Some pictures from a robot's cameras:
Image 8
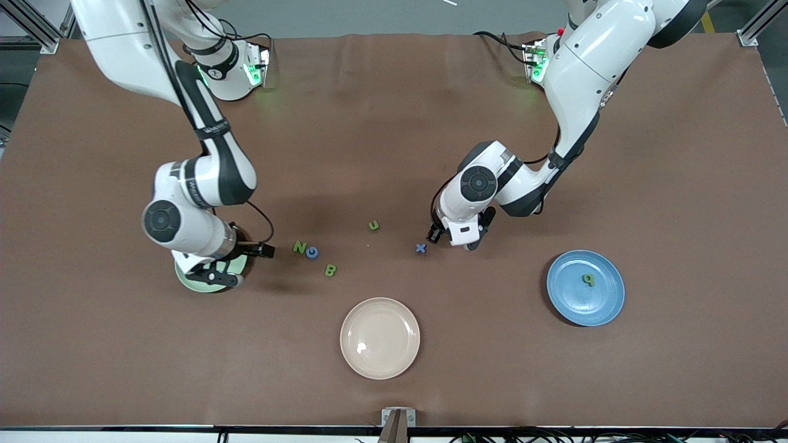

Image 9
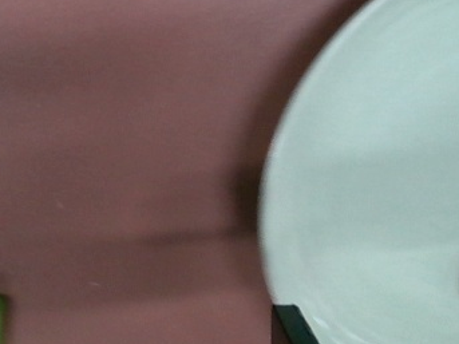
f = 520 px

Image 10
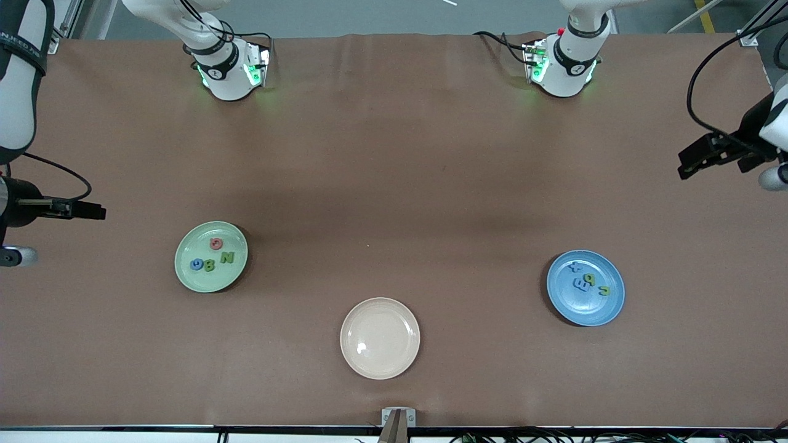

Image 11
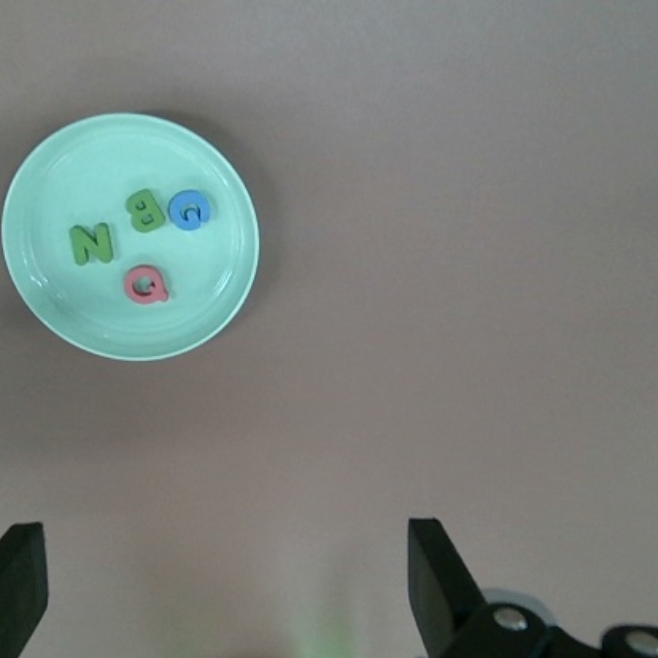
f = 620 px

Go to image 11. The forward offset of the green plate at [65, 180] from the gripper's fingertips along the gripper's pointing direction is 33.3 cm.
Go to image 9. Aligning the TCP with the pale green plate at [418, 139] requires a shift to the right.
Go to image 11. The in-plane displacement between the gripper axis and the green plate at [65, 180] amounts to 14.4 cm to the left and 12.2 cm up.
